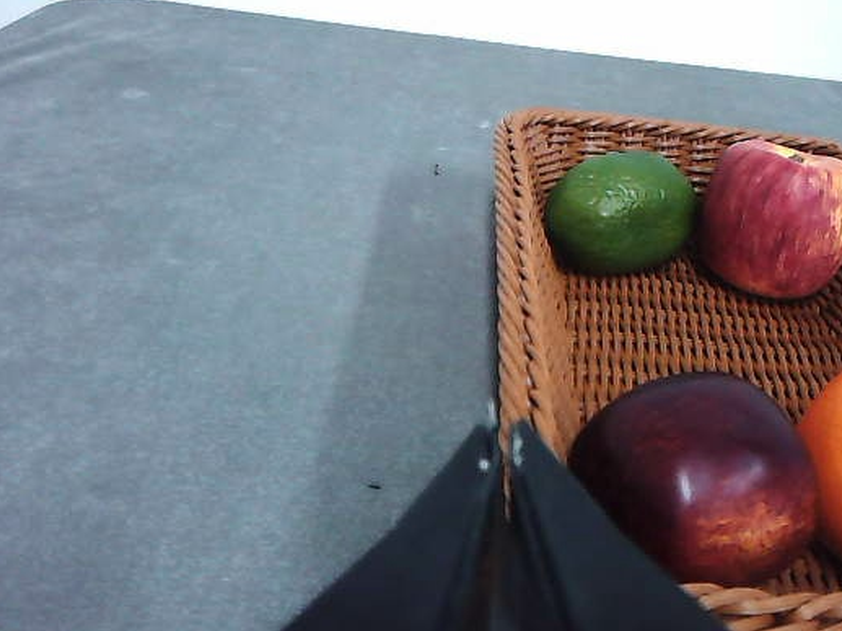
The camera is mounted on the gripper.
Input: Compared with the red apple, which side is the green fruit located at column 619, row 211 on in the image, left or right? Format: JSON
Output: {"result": "left"}
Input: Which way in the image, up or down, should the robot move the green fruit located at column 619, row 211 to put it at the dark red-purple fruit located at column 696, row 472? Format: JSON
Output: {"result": "down"}
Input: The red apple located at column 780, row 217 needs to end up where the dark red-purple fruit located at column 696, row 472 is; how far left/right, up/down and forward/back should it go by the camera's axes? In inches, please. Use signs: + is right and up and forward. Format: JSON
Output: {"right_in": -2.8, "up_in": -2.9, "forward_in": -5.3}
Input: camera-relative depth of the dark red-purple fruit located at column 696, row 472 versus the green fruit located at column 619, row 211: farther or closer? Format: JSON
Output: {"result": "closer"}
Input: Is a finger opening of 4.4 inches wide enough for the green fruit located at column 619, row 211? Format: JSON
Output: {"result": true}
